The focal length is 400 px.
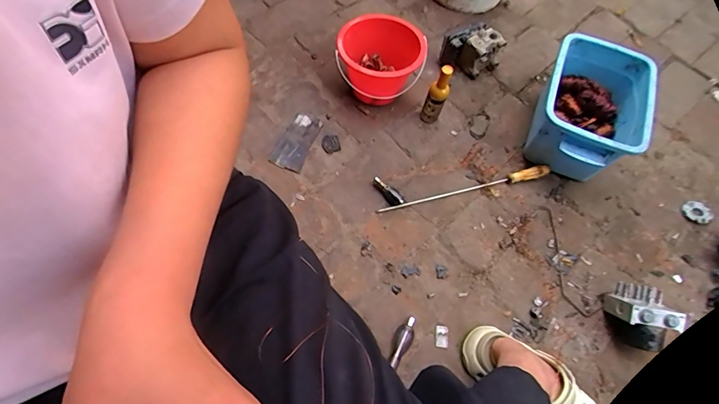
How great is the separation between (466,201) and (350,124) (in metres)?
0.318

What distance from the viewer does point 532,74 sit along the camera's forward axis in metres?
1.034

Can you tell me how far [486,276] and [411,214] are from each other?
0.190 meters

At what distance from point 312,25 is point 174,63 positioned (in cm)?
91.2

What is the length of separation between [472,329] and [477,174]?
0.331 m

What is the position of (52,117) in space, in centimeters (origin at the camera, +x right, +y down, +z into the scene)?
(-13.2, -3.6, 17.3)

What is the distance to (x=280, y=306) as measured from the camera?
33.8 centimetres

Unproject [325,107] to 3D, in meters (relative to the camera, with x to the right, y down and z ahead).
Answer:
(-0.082, -0.225, 0.954)

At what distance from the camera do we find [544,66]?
1034 mm

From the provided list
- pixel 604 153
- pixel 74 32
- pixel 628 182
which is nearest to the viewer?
pixel 74 32

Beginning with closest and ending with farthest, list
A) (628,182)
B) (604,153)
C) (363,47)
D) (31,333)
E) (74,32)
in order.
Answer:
1. (74,32)
2. (31,333)
3. (604,153)
4. (628,182)
5. (363,47)

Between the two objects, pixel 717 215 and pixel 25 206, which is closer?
pixel 25 206

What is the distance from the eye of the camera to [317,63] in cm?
100.9

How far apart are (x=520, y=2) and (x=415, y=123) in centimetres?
57.7

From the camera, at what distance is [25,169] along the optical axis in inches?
6.91

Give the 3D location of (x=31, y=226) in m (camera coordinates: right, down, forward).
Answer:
(-0.160, 0.012, 0.196)

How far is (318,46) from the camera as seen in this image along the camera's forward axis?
1.033 meters

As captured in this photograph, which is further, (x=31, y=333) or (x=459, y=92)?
(x=459, y=92)

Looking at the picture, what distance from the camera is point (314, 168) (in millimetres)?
862

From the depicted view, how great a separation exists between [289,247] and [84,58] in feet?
0.769

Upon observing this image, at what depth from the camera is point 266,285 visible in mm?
348

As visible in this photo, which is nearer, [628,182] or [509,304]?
[509,304]

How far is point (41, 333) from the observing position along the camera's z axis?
0.778 ft
